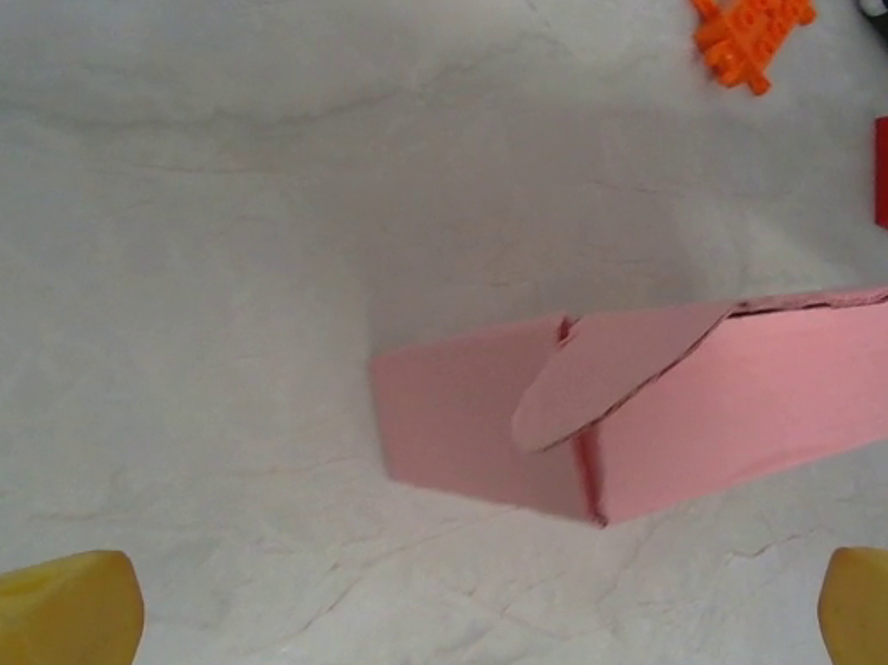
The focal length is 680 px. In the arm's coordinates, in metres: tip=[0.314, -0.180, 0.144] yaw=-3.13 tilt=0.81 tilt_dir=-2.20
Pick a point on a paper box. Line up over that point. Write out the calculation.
Paper box: at (485, 423)
Spot straight below the gripper: (250, 512)
Gap right in the image ≈ 0.038 m
Gap up in the image ≈ 0.025 m
Image right, in the arm's axes = (cos(yaw), sin(yaw)) = (cos(-3.13), sin(-3.13)) = (-1.000, -0.012)
Image up, in the arm's axes = (-sin(yaw), cos(yaw)) = (0.012, -1.000)
Move = gap right × image right + gap up × image up = 0.038 × (-1.000, -0.012) + 0.025 × (0.012, -1.000) = (-0.038, -0.025) m
Target = tip + move = (0.314, -0.180) + (-0.038, -0.025) = (0.276, -0.205) m
Length of the move = √((-0.038)² + (-0.025)²) = 0.045 m
Lined up already (within 0.02 m)? 0.045 ≥ 0.02, so no
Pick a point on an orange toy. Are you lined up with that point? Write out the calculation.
Orange toy: at (738, 35)
Spot straight below the gripper: (250, 512)
Gap right in the image ≈ 0.195 m
Gap up in the image ≈ 0.198 m
Image right, in the arm's axes = (cos(yaw), sin(yaw)) = (cos(-3.13), sin(-3.13)) = (-1.000, -0.012)
Image up, in the arm's axes = (-sin(yaw), cos(yaw)) = (0.012, -1.000)
Move = gap right × image right + gap up × image up = 0.195 × (-1.000, -0.012) + 0.198 × (0.012, -1.000) = (-0.193, -0.200) m
Target = tip + move = (0.314, -0.180) + (-0.193, -0.200) = (0.121, -0.380) m
Length of the move = √((-0.193)² + (-0.200)²) = 0.278 m
Lined up (within 0.02 m)? 0.278 ≥ 0.02, so no
